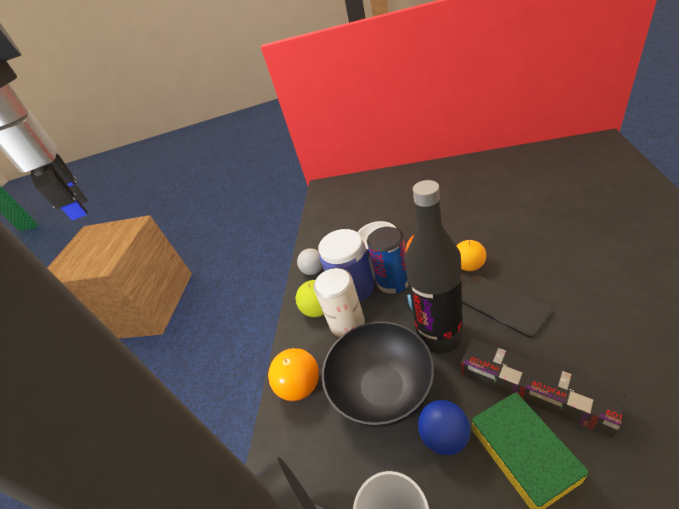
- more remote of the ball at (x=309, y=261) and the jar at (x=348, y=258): the ball
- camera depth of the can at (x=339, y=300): 60.6 cm
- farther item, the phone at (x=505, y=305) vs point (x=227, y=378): point (x=227, y=378)
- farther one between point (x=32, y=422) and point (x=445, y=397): point (x=445, y=397)
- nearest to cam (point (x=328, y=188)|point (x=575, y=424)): point (x=575, y=424)
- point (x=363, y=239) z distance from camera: 85.1 cm
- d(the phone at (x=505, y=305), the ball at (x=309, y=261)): 38.1 cm
